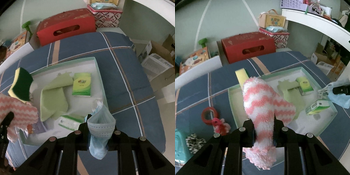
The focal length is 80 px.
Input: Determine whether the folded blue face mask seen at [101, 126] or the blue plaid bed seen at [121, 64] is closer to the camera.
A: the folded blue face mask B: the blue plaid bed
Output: A
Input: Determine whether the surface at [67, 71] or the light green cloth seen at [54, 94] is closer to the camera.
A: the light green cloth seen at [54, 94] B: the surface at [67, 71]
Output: A
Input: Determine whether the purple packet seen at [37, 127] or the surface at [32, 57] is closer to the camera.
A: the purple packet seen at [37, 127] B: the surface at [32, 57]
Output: A
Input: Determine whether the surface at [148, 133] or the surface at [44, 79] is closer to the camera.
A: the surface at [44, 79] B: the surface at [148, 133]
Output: B
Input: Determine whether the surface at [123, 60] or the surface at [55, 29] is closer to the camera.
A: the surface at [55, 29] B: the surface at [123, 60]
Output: B
